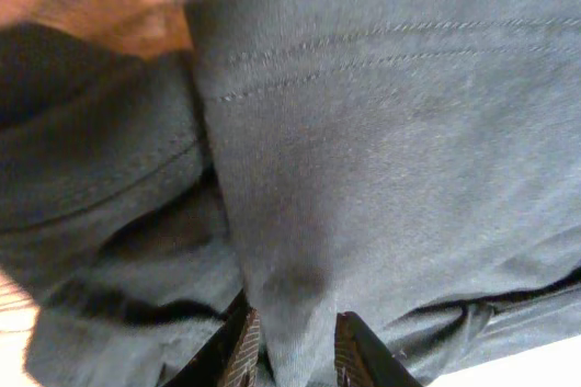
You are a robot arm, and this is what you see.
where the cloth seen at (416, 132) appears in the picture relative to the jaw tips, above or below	Above.
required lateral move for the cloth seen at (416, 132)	Right.
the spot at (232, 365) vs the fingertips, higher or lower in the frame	Lower.
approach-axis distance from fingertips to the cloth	1.8in.
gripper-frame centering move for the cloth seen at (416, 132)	Right: 1.5in; up: 1.6in.
